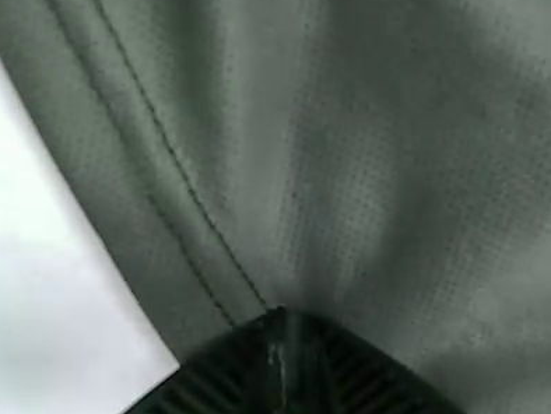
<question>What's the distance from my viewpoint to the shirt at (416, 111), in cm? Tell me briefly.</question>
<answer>The shirt at (416, 111) lies at roughly 11.0 cm from the camera.</answer>
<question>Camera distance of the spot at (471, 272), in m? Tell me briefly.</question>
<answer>Seen from the camera, the spot at (471, 272) lies at a depth of 0.112 m.</answer>
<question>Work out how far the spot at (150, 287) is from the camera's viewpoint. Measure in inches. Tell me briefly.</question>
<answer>The camera sees the spot at (150, 287) at a depth of 4.7 in.</answer>
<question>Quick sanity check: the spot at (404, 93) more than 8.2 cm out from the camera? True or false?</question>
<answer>true</answer>
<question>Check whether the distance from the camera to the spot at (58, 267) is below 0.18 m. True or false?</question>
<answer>true</answer>
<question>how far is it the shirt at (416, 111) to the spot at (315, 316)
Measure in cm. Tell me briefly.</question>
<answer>As the crow flies, the shirt at (416, 111) to the spot at (315, 316) is 4.3 cm.</answer>
